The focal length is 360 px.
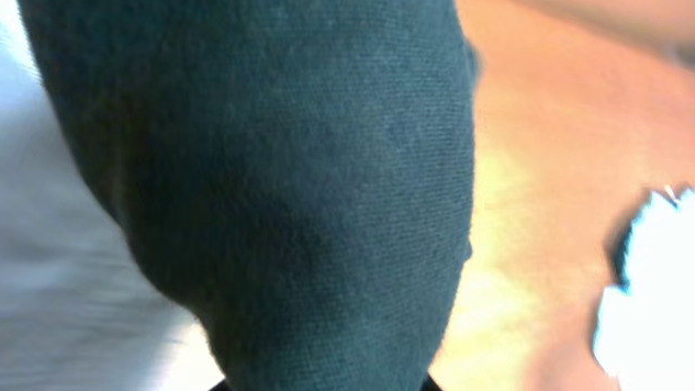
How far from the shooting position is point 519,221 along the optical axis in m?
0.477

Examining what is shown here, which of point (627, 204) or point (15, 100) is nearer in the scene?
point (15, 100)

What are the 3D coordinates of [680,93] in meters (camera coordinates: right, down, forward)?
(0.692, -0.211, 0.731)

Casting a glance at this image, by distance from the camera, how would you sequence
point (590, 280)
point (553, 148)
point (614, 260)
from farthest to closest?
point (614, 260)
point (590, 280)
point (553, 148)

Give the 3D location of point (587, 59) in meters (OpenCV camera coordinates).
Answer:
(0.388, -0.219, 0.569)

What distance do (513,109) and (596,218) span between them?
0.830 feet

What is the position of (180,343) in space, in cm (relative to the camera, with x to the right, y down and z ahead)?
(-13.1, 11.6, 27.9)

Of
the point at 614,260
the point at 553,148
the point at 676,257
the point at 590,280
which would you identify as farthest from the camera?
the point at 676,257

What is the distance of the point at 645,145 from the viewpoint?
25.70 inches

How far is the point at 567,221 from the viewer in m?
0.529

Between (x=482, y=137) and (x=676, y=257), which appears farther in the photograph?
(x=676, y=257)

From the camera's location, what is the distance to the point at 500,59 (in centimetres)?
46.7

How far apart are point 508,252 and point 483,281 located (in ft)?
0.193

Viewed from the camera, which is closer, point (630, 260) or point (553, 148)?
point (553, 148)

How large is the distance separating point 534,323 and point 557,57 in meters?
0.389

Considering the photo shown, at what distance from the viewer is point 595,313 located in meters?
0.559

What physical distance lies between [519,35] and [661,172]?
0.457 meters

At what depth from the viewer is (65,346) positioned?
244 millimetres

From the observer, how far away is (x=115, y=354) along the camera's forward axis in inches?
10.14

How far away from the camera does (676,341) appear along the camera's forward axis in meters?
0.673

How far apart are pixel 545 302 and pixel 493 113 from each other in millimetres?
275

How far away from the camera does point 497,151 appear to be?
45.9 cm

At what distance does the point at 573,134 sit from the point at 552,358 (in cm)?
33.4
